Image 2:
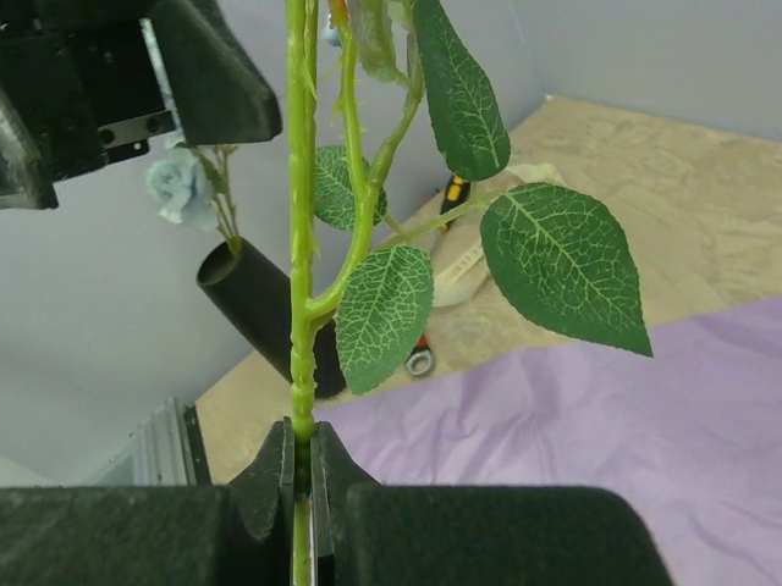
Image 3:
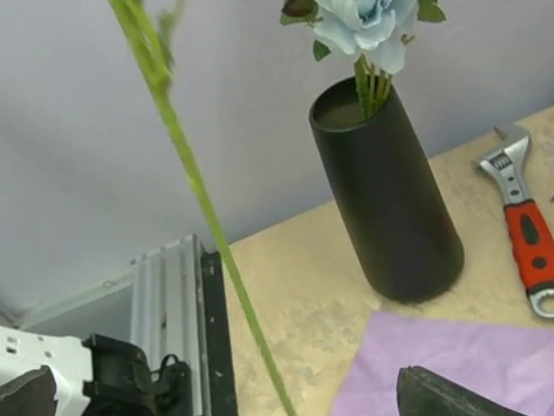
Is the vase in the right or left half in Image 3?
right
